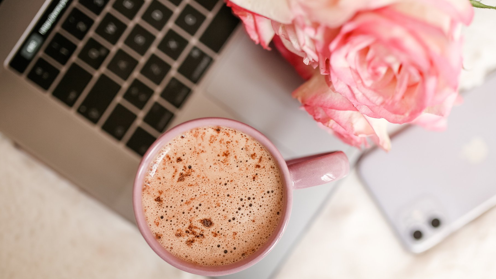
How broad is the chocolate drink? A rough figure will do.
Answer: approx. 8 centimetres
From the camera, how far is the pink ceramic mug? A rough figure will do.
Answer: approx. 26 centimetres
I'm curious how wide the pink ceramic mug is. A rough figure will do.
Answer: approx. 8 centimetres
What's the 3D distance the pink ceramic mug located at (289, 177) to the chocolate drink located at (212, 196)? A rough figure will do.
Answer: approx. 5 centimetres
How long is the pink ceramic mug from one end to the other? A rough figure will do.
Answer: approx. 12 centimetres
